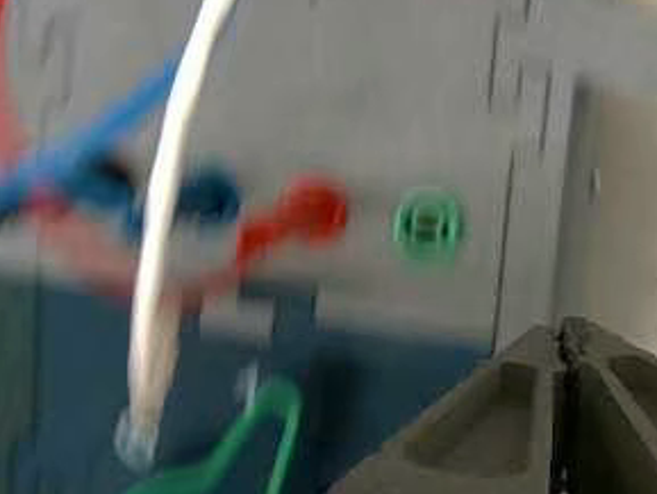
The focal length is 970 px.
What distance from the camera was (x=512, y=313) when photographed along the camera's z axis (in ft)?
0.637

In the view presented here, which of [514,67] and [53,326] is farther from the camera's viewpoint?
[53,326]

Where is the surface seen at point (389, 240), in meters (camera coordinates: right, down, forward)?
(0.013, -0.002, 0.202)

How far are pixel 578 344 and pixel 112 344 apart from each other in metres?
0.130

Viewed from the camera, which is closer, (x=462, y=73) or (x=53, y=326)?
(x=462, y=73)

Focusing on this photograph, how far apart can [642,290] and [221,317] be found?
4.84 inches

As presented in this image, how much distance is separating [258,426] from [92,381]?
0.042m

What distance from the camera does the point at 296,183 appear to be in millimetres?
208

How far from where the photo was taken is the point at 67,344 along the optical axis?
231 mm

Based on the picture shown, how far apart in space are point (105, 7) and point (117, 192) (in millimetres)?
41

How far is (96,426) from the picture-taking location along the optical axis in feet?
0.757

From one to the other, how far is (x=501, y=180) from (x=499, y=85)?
1.9 cm

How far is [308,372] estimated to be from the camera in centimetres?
21.2

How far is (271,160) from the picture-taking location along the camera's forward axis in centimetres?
20.9

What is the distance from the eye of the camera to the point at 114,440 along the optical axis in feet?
0.752

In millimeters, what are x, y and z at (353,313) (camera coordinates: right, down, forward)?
(6, 14, 207)

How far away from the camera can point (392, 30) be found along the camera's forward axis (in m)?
0.198

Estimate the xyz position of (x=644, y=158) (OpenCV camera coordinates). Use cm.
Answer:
(8.9, -2.5, 26.2)

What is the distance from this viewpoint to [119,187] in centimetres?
21.8

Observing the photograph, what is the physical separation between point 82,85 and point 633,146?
144 mm
